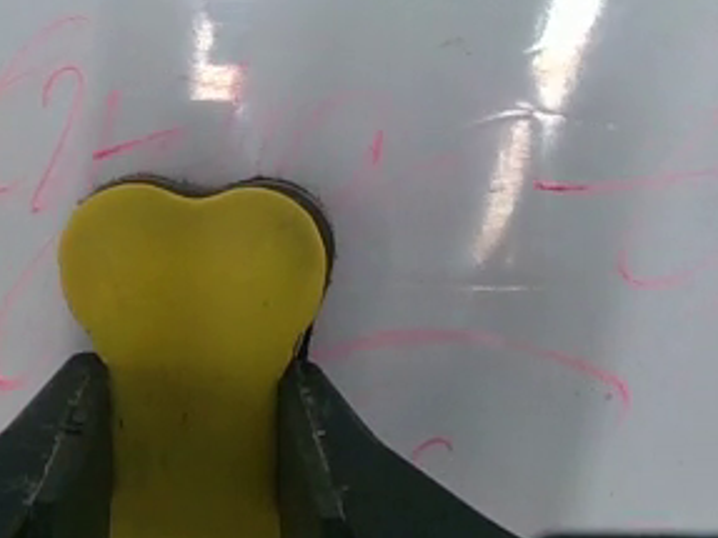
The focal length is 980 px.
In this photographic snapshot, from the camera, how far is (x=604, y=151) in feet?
0.467

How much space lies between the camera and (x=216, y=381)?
0.132 meters

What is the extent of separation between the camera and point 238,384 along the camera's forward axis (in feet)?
0.435

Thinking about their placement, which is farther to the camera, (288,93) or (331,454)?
(288,93)

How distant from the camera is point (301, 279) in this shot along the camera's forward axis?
0.426 ft

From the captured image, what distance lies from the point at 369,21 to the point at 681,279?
0.188 feet

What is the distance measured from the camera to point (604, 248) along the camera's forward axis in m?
0.145

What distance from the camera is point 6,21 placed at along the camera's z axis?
13.2 centimetres

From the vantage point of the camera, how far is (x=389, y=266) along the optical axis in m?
0.144

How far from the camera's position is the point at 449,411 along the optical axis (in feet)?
0.483

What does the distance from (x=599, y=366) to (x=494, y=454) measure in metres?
0.020

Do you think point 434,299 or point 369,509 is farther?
point 434,299

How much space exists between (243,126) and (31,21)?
0.033 m

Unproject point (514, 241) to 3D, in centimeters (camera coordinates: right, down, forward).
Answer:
(2.2, -0.4, 14.4)

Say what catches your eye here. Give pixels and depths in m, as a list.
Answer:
- yellow eraser (188,284): 0.129 m

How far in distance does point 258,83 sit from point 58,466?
6.5 cm

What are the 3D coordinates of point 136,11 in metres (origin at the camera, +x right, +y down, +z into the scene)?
(-0.031, -0.036, 0.134)

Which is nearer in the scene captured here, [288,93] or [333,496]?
[333,496]
